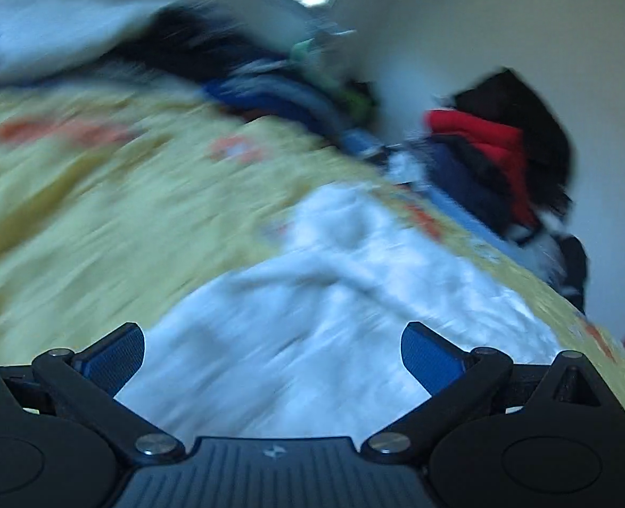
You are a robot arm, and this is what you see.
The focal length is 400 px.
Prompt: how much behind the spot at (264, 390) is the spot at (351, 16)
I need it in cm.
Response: 219.8

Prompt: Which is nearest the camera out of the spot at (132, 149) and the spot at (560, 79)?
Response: spot at (132, 149)

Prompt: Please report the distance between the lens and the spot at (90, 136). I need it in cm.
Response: 39.3

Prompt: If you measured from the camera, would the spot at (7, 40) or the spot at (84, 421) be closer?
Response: spot at (84, 421)

